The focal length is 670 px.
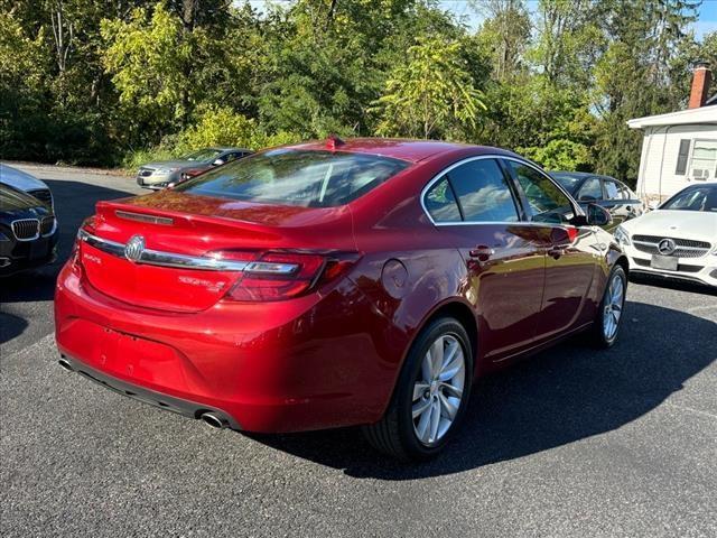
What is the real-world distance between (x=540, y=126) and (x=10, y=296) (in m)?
31.5

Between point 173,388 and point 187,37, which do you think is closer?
point 173,388

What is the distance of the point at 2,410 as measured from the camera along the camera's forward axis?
12.2 feet

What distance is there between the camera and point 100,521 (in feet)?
8.93

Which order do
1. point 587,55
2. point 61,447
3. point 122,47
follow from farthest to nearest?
1. point 587,55
2. point 122,47
3. point 61,447

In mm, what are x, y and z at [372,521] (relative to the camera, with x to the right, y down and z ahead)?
(60, 1075, 2834)

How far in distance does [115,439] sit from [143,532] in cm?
88

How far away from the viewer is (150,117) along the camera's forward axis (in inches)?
1047

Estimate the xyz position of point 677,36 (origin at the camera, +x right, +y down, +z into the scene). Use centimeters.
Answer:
(2125, -1550, 4438)

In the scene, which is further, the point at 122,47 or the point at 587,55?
the point at 587,55

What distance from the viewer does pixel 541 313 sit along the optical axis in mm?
4285

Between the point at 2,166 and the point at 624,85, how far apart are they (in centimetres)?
3486

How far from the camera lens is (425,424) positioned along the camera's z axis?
11.0 feet

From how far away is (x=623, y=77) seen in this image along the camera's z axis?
36.9 m

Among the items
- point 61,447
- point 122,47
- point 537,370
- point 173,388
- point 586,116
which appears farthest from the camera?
point 586,116

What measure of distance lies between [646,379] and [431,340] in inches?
99.4

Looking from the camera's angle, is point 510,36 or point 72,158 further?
point 510,36

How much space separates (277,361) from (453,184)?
156cm

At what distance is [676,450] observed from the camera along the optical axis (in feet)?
12.3

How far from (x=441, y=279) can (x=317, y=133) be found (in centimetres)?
2206

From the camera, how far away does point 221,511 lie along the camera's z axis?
2.85m

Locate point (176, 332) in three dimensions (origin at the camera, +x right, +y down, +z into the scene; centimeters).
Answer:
(-76, 26, 277)

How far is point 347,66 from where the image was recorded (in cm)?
2645
